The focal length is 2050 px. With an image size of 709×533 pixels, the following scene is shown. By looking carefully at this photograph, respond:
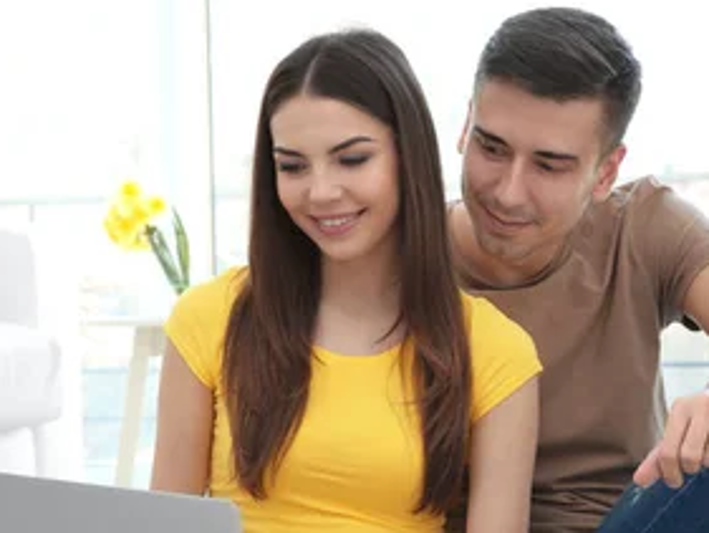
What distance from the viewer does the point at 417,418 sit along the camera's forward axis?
6.50 ft

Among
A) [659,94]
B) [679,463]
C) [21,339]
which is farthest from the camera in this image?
[659,94]

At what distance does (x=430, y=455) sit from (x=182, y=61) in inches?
123

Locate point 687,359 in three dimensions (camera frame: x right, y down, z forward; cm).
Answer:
(78, 22, 475)

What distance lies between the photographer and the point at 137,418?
4312 millimetres

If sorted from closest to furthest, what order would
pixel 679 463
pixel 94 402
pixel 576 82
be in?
pixel 679 463 < pixel 576 82 < pixel 94 402

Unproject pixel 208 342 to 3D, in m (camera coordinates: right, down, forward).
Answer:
(-0.15, 0.08, 2.06)

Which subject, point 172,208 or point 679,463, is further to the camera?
point 172,208

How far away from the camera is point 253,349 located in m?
2.01

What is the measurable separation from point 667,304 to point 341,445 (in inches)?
18.7

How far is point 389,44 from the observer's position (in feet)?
6.69

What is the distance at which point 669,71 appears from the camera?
4581 mm

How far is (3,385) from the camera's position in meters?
3.65

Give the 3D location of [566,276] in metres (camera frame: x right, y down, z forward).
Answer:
(0.23, 0.01, 2.21)

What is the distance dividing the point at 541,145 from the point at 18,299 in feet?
6.46

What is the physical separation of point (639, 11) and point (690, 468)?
294 centimetres

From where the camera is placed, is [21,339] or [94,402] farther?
[94,402]

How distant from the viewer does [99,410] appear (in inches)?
219

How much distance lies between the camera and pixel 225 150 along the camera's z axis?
16.5ft

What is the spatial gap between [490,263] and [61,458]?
1.85 metres

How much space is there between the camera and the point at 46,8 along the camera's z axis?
525cm

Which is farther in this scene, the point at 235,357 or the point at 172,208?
the point at 172,208

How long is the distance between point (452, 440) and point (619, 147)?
43 centimetres
